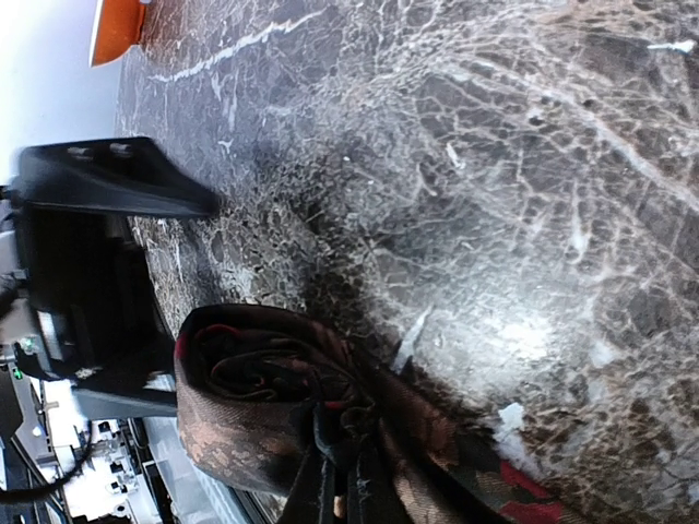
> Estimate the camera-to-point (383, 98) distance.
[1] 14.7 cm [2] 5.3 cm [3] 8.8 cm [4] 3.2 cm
[3] 8.8 cm
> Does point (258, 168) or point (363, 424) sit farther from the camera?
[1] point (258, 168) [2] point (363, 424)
[1] point (258, 168)
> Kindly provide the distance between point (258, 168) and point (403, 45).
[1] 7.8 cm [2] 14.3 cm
[1] 7.8 cm
